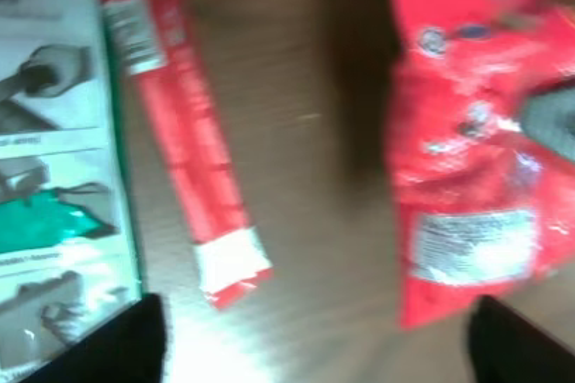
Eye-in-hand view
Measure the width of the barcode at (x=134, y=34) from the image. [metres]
0.018 metres
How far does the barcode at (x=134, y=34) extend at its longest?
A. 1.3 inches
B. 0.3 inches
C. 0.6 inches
A.
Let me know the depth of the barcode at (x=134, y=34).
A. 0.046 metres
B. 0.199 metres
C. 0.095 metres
B.
